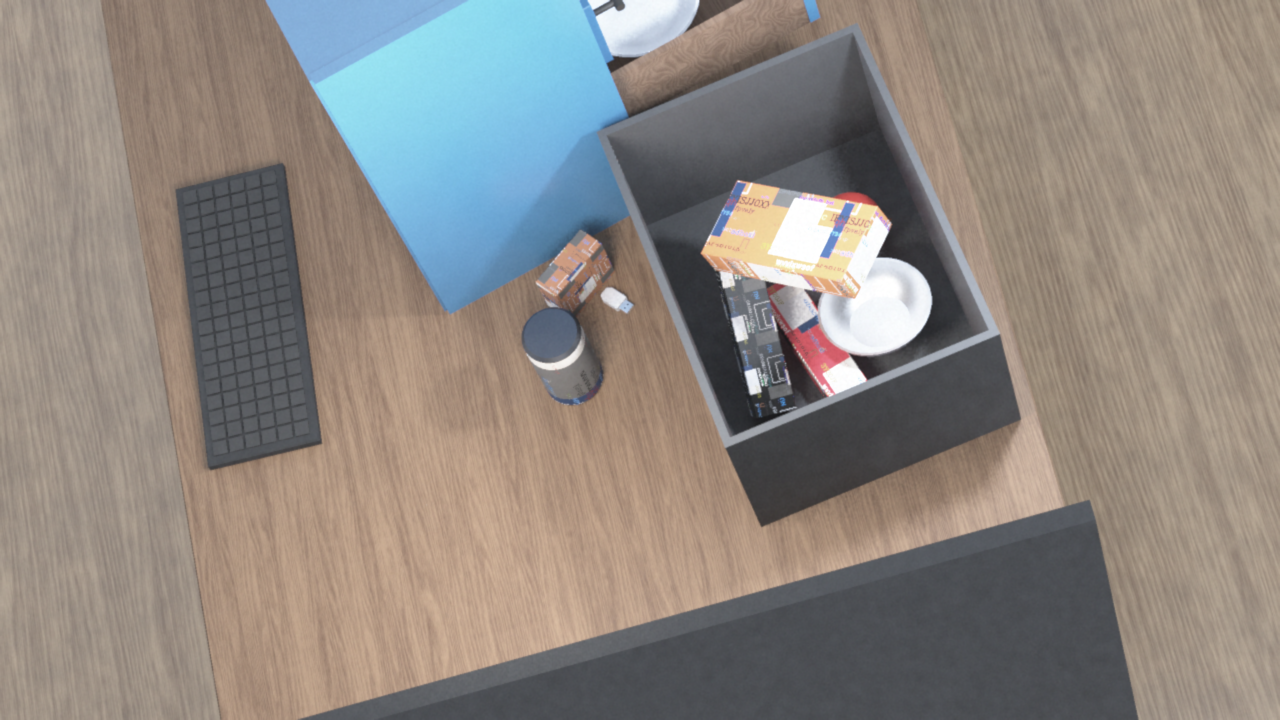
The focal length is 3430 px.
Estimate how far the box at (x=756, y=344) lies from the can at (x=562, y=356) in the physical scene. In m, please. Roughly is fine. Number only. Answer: 0.2
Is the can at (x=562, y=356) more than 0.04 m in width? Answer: Yep
